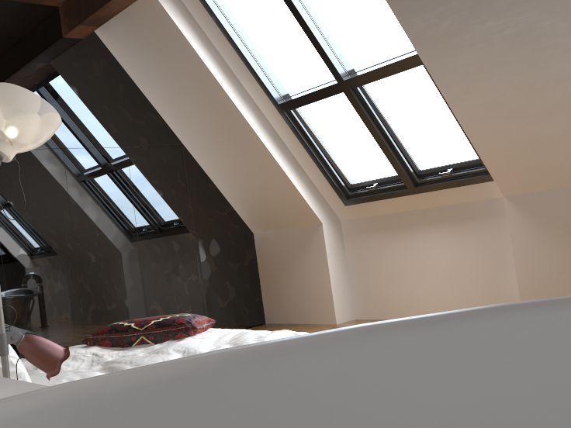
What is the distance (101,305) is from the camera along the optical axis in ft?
20.8

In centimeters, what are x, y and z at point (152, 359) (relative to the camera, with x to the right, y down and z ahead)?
(-66, 72, 340)

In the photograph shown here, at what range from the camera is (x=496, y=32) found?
441 cm

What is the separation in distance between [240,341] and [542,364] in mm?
3570

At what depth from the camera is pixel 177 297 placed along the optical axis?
6.89 meters

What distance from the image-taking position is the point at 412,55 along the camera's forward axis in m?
5.12

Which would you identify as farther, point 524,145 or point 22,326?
point 22,326

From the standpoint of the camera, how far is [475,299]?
19.4 ft

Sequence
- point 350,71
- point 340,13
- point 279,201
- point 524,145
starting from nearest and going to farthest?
point 524,145 < point 340,13 < point 350,71 < point 279,201

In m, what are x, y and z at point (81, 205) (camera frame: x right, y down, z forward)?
(-1.90, -0.08, 6.32)

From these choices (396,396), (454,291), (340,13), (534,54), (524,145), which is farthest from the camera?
(454,291)

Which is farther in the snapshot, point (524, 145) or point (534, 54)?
point (524, 145)

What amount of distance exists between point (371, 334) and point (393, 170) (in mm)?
6101

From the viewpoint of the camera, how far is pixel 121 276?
6512mm

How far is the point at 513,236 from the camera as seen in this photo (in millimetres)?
5306

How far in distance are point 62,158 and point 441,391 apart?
6.42m

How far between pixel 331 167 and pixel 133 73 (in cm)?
218

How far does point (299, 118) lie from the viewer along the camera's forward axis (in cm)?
634

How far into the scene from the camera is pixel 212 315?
7154mm

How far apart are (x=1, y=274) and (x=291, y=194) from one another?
2.75 meters

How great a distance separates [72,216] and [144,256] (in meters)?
0.83

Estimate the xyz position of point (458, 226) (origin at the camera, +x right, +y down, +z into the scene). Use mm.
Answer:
(1482, 102, 5974)
